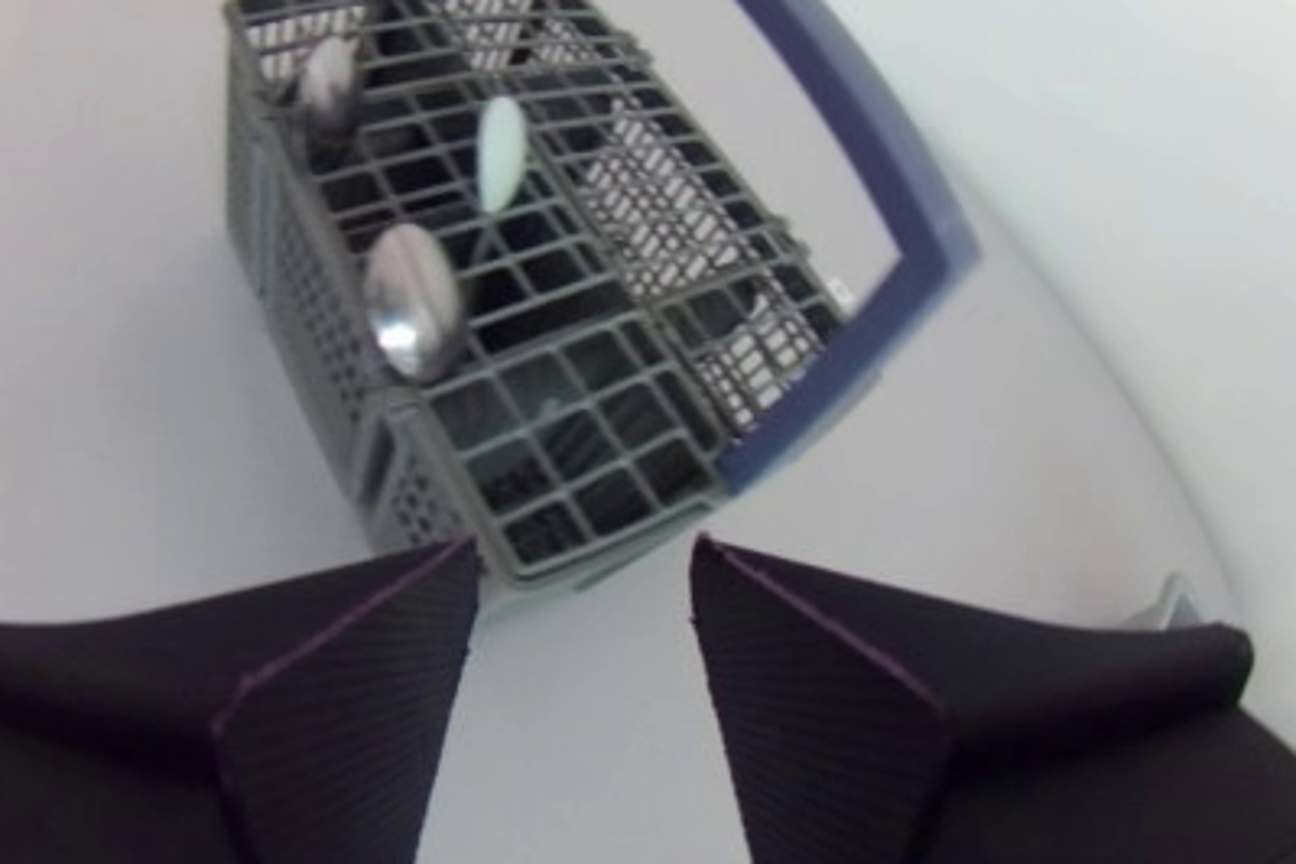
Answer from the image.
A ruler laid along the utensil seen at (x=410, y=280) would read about 4 cm.
